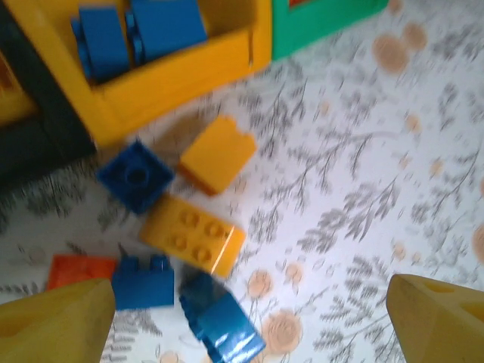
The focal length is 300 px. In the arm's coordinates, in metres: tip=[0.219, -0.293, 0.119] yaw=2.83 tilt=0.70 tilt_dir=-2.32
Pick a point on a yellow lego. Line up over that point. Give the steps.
Yellow lego: at (184, 231)
Where the gripper would land: (201, 264)
Error right in the image ≈ -0.011 m
Error up in the image ≈ 0.020 m
Image right, in the arm's axes = (cos(yaw), sin(yaw)) = (cos(2.83), sin(2.83)) = (-0.952, 0.307)
Image up, in the arm's axes = (-sin(yaw), cos(yaw)) = (-0.307, -0.952)
Move = error right * image right + error up * image up = -0.011 * (-0.952, 0.307) + 0.020 * (-0.307, -0.952) = (0.004, -0.022) m
Target = tip + move = (0.219, -0.293) + (0.004, -0.022) = (0.223, -0.315) m
Distance to move = sqrt(0.004^2 + (-0.022)^2) = 0.022 m
Lined up before the move (within 0.02 m)? 0.022 >= 0.02, so no
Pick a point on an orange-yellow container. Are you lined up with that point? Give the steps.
Orange-yellow container: at (111, 109)
Where the gripper would land: (201, 264)
Error right in the image ≈ -0.051 m
Error up in the image ≈ 0.080 m
Image right, in the arm's axes = (cos(yaw), sin(yaw)) = (cos(2.83), sin(2.83)) = (-0.952, 0.307)
Image up, in the arm's axes = (-sin(yaw), cos(yaw)) = (-0.307, -0.952)
Move = error right * image right + error up * image up = -0.051 * (-0.952, 0.307) + 0.080 * (-0.307, -0.952) = (0.024, -0.092) m
Target = tip + move = (0.219, -0.293) + (0.024, -0.092) = (0.243, -0.385) m
Distance to move = sqrt(0.024^2 + (-0.092)^2) = 0.095 m
Lined up (within 0.02 m)? 0.095 >= 0.02, so no
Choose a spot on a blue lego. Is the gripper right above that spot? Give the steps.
Blue lego: at (134, 175)
Where the gripper would land: (201, 264)
Error right in the image ≈ -0.040 m
Error up in the image ≈ 0.051 m
Image right, in the arm's axes = (cos(yaw), sin(yaw)) = (cos(2.83), sin(2.83)) = (-0.952, 0.307)
Image up, in the arm's axes = (-sin(yaw), cos(yaw)) = (-0.307, -0.952)
Move = error right * image right + error up * image up = -0.040 * (-0.952, 0.307) + 0.051 * (-0.307, -0.952) = (0.022, -0.061) m
Target = tip + move = (0.219, -0.293) + (0.022, -0.061) = (0.241, -0.354) m
Distance to move = sqrt(0.022^2 + (-0.061)^2) = 0.065 m
Lined up (within 0.02 m)? 0.065 >= 0.02, so no
